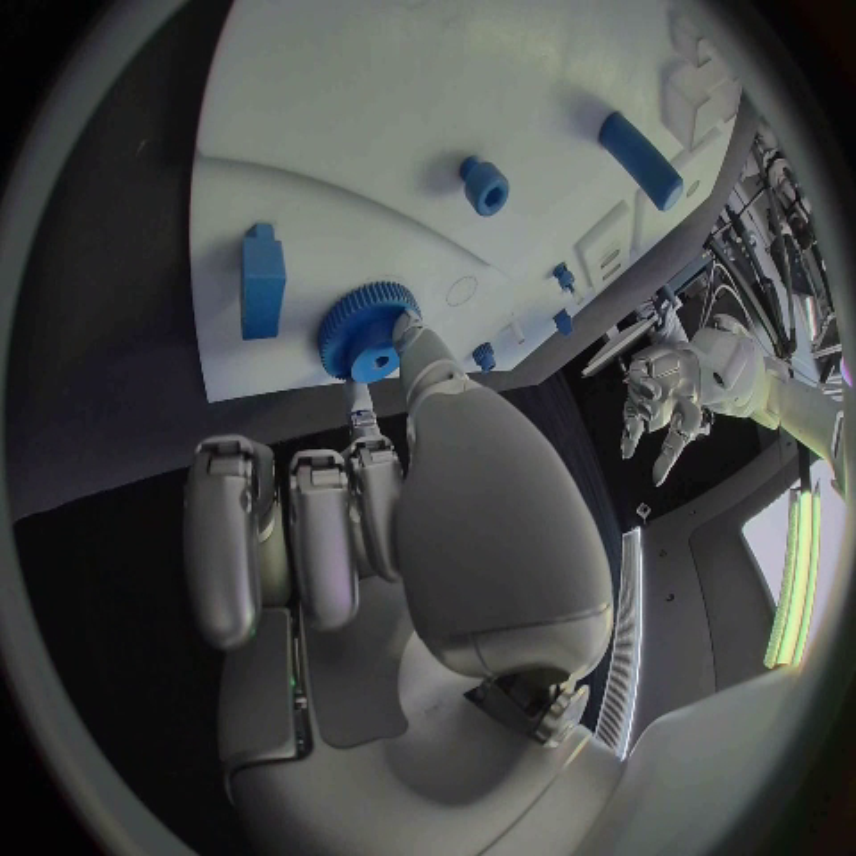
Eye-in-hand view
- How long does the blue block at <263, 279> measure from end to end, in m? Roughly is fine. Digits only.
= 0.03
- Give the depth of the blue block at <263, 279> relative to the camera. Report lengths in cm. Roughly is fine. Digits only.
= 5
